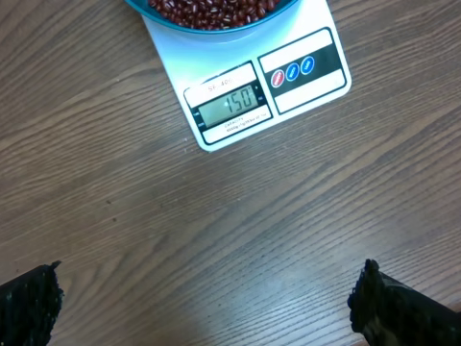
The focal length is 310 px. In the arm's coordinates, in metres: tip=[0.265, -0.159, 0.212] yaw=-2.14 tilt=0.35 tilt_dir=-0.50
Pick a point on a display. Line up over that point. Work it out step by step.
Display: pixel (231, 105)
Spot straight below the gripper: (216, 184)
Offset right in the image ≈ 0.013 m
Offset up in the image ≈ 0.077 m
Image right, in the arm's axes = (cos(yaw), sin(yaw)) = (cos(-2.14), sin(-2.14)) = (-0.539, -0.842)
Image up, in the arm's axes = (-sin(yaw), cos(yaw)) = (0.842, -0.539)
Move = offset right × image right + offset up × image up = 0.013 × (-0.539, -0.842) + 0.077 × (0.842, -0.539) = (0.058, -0.052) m
Target = tip + move = (0.265, -0.159) + (0.058, -0.052) = (0.323, -0.211) m
Distance to move = √(0.058² + (-0.052)²) = 0.078 m
Lined up before moving (within 0.02 m)? 0.078 ≥ 0.02, so no
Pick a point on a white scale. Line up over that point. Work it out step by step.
White scale: pixel (253, 76)
Spot straight below the gripper: (216, 184)
Offset right in the image ≈ 0.032 m
Offset up in the image ≈ 0.102 m
Image right, in the arm's axes = (cos(yaw), sin(yaw)) = (cos(-2.14), sin(-2.14)) = (-0.539, -0.842)
Image up, in the arm's axes = (-sin(yaw), cos(yaw)) = (0.842, -0.539)
Move = offset right × image right + offset up × image up = 0.032 × (-0.539, -0.842) + 0.102 × (0.842, -0.539) = (0.069, -0.082) m
Target = tip + move = (0.265, -0.159) + (0.069, -0.082) = (0.334, -0.241) m
Distance to move = √(0.069² + (-0.082)²) = 0.107 m
Lined up before moving (within 0.02 m)? 0.107 ≥ 0.02, so no
